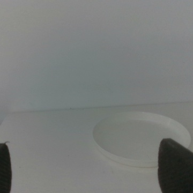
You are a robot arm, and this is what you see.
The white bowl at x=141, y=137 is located 392 mm from the end effector's fingertips.
